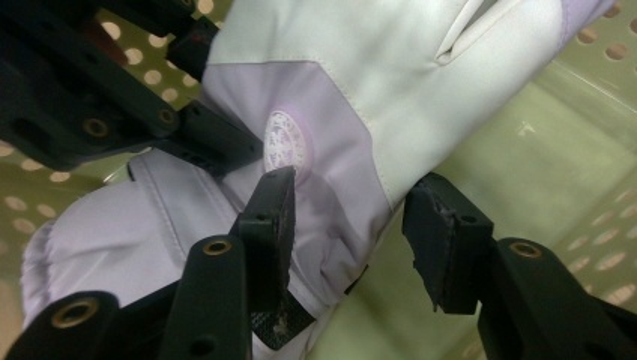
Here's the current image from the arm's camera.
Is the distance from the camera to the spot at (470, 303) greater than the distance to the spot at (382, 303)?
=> No.
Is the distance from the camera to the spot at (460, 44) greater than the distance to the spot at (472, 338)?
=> No.
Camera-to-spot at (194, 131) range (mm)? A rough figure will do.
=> 93 millimetres.
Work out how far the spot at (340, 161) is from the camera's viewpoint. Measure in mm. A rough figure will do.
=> 93 millimetres.
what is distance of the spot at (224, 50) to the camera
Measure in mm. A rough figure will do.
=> 102 millimetres.
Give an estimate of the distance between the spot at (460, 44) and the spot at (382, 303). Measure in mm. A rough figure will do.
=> 117 millimetres.
